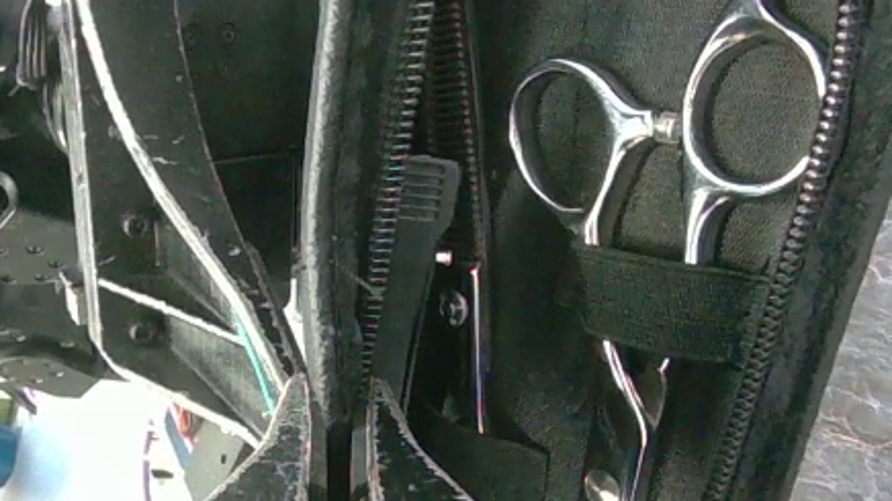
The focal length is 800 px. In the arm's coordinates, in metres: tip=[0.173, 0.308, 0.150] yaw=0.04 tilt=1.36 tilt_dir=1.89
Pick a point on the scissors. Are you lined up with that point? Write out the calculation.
Scissors: at (616, 467)
Going straight down, the gripper lands at: (543, 428)
Error right in the picture ~ 0.013 m
Error up in the picture ~ -0.010 m
Picture right, in the arm's axes = (cos(yaw), sin(yaw)) = (cos(0.04), sin(0.04)) = (0.999, 0.040)
Picture up, in the arm's axes = (-sin(yaw), cos(yaw)) = (-0.040, 0.999)
Move = error right * picture right + error up * picture up = 0.013 * (0.999, 0.040) + (-0.010) * (-0.040, 0.999) = (0.013, -0.009) m
Target = tip + move = (0.173, 0.308) + (0.013, -0.009) = (0.186, 0.299) m
Distance to move = sqrt(0.013**2 + (-0.009)**2) = 0.016 m
Lined up (within 0.02 m)? 0.016 < 0.02, so yes
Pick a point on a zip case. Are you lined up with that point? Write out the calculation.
Zip case: at (631, 27)
Going straight down, the gripper lands at: (543, 428)
Error right in the picture ~ 0.045 m
Error up in the picture ~ 0.075 m
Picture right, in the arm's axes = (cos(yaw), sin(yaw)) = (cos(0.04), sin(0.04)) = (0.999, 0.040)
Picture up, in the arm's axes = (-sin(yaw), cos(yaw)) = (-0.040, 0.999)
Move = error right * picture right + error up * picture up = 0.045 * (0.999, 0.040) + 0.075 * (-0.040, 0.999) = (0.042, 0.077) m
Target = tip + move = (0.173, 0.308) + (0.042, 0.077) = (0.215, 0.385) m
Distance to move = sqrt(0.042**2 + 0.077**2) = 0.088 m
Lined up (within 0.02 m)? 0.088 >= 0.02, so no
